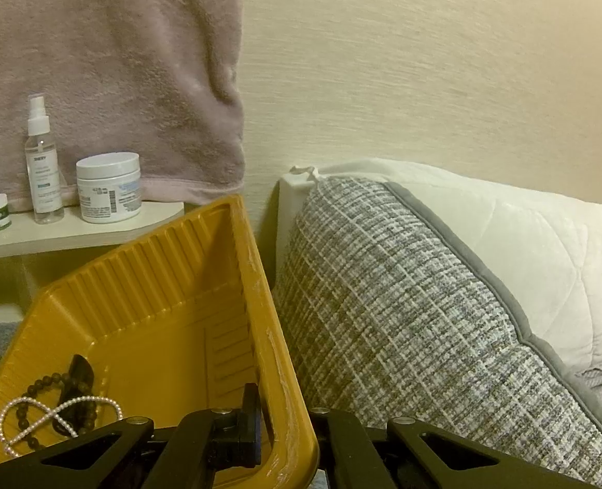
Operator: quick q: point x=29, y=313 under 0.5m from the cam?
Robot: Yes.
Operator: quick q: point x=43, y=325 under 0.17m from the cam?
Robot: No.
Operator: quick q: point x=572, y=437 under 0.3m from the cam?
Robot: Yes.
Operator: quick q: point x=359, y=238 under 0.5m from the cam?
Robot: Yes.
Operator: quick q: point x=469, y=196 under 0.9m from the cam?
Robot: Yes.
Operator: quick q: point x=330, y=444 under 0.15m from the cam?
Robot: Yes.
